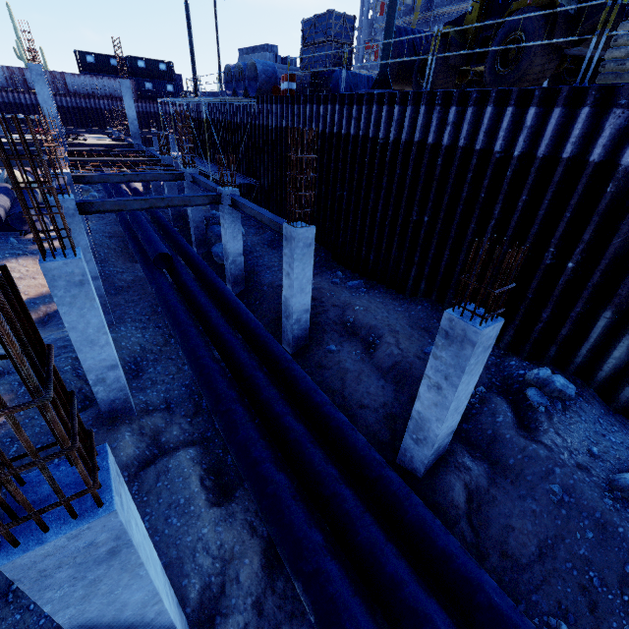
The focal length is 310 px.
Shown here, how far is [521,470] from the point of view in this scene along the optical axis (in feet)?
19.5

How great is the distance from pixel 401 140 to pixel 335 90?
5277 millimetres

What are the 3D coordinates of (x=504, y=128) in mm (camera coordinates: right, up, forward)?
(4450, 4358, 7359)

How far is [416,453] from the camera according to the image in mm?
6109

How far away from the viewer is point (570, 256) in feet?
22.8

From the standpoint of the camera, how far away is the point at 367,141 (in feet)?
36.3

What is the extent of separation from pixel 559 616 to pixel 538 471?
2036 mm

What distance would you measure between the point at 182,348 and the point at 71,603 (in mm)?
6375

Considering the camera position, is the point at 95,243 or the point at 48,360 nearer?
the point at 48,360

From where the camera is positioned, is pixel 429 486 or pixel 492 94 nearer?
pixel 429 486

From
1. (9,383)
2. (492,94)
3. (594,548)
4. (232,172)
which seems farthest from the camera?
(232,172)

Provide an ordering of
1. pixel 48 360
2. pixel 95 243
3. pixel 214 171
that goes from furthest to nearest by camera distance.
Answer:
pixel 214 171, pixel 95 243, pixel 48 360

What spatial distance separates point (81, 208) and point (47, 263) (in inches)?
209

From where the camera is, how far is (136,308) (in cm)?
1295

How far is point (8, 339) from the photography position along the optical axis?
1.40 m

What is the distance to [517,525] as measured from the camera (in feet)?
18.0

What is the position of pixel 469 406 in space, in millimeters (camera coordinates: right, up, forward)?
(3497, -2076, 7105)

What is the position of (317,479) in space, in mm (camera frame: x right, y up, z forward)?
(58, -2795, 5340)

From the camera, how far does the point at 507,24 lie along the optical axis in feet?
28.5

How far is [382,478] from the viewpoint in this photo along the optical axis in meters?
5.39

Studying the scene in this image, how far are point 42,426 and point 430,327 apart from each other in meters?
10.1

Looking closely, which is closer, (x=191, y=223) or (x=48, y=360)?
(x=48, y=360)

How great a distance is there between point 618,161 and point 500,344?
4735mm
